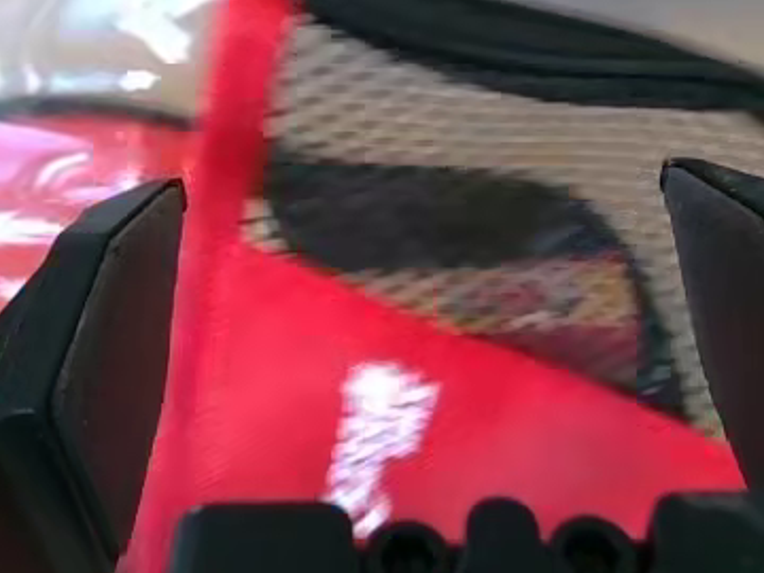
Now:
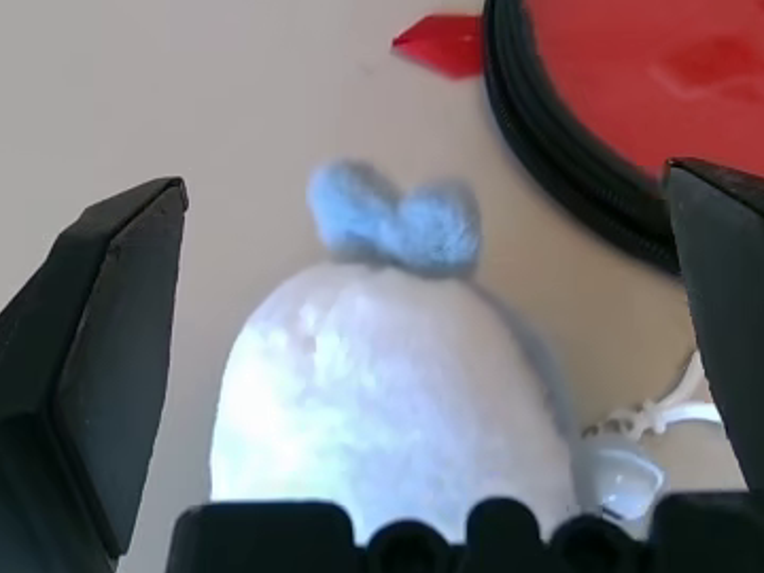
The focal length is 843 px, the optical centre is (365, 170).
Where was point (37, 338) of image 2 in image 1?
on the gripper
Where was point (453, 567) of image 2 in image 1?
on the gripper
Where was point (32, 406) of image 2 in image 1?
on the gripper
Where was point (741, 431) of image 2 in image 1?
on the gripper
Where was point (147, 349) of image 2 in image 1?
on the gripper
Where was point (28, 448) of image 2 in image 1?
on the gripper
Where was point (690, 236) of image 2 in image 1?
on the gripper
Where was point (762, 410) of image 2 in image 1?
on the gripper
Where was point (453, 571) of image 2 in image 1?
on the gripper
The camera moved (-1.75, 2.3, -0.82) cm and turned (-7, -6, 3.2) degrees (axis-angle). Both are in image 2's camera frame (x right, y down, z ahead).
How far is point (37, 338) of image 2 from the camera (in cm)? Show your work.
Same point in image 1: it moves with the camera, so can't triangulate
Depth ≈ 8.5 cm
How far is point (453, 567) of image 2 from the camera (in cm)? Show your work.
Same point in image 1: it moves with the camera, so can't triangulate
Depth ≈ 6.5 cm
